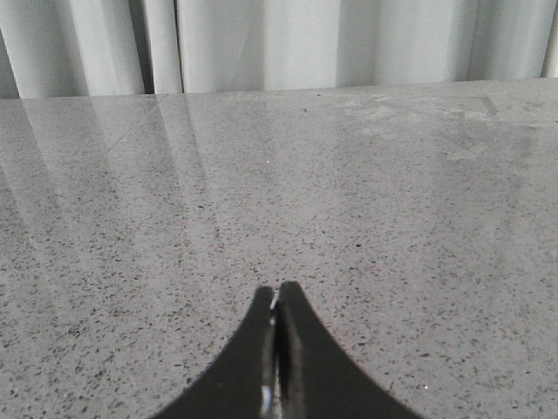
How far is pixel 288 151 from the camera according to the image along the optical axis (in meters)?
0.429

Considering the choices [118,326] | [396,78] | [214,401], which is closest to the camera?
[214,401]

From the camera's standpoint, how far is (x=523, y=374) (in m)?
0.187

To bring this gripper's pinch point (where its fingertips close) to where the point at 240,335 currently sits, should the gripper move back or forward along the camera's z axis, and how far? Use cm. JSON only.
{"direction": "back", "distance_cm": 3.0}

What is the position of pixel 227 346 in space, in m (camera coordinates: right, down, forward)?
(-0.009, 0.028, 0.082)

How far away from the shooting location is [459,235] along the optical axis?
0.928 ft

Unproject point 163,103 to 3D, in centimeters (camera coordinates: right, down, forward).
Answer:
(-15.8, -13.4, 60.5)

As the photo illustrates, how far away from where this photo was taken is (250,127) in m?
0.501

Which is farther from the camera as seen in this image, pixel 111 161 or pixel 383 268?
pixel 111 161

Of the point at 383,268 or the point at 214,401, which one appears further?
the point at 383,268

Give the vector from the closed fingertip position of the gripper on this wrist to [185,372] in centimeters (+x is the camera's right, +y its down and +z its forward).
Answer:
(-4.4, 4.7, 8.0)

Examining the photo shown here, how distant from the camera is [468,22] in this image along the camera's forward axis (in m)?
0.603

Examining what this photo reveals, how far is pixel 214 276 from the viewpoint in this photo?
0.256 m

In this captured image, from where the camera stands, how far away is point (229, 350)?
81 millimetres

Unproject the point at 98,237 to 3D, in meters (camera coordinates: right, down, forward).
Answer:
(-0.124, 0.027, 0.301)

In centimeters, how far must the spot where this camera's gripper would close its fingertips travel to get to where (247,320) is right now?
2.7

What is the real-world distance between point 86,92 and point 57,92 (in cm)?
4.6

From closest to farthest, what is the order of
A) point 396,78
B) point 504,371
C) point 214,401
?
1. point 214,401
2. point 504,371
3. point 396,78

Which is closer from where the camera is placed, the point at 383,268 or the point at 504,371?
the point at 504,371

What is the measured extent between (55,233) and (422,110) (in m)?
0.418

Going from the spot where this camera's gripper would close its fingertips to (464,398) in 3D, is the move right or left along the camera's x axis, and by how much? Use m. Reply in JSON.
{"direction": "right", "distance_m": 0.074}

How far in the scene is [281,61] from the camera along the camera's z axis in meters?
0.638

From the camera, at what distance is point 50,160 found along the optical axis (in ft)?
1.433

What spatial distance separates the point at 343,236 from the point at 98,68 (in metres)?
0.523

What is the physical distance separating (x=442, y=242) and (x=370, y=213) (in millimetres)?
55

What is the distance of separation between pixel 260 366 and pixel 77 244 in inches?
10.09

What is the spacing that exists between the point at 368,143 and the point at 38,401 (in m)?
0.347
